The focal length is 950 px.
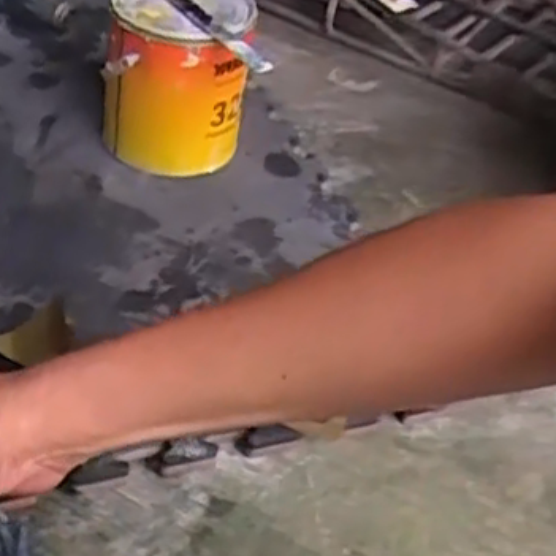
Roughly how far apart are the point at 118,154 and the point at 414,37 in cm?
51.7

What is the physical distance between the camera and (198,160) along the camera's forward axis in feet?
3.643

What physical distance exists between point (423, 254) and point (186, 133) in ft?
2.342

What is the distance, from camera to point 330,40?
4.764ft

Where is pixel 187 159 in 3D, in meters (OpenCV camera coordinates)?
(-0.105, -0.136, 1.104)

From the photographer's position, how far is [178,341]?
1.332ft

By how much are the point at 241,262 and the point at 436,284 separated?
60.5cm

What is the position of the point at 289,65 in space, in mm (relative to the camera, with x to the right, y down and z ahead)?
(12, -301, 1405)

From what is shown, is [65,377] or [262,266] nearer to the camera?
[65,377]

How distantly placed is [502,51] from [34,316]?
83.1cm

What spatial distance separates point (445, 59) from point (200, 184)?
49.2 centimetres

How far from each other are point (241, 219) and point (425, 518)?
0.391m

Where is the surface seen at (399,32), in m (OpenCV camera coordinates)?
(0.167, -0.342, 1.408)

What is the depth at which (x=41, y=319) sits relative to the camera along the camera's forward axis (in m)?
0.852

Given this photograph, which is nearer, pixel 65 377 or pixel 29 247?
pixel 65 377

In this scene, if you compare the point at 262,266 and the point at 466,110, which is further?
the point at 466,110

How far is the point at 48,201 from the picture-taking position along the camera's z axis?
1034 millimetres

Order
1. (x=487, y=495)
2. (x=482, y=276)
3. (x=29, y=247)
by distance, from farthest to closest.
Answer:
1. (x=29, y=247)
2. (x=487, y=495)
3. (x=482, y=276)

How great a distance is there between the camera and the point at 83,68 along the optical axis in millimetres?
1233

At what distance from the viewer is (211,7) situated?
1.049 m

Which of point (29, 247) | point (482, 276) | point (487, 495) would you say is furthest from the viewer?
point (29, 247)

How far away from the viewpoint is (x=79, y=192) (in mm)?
1058

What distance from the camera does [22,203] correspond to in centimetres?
102.5
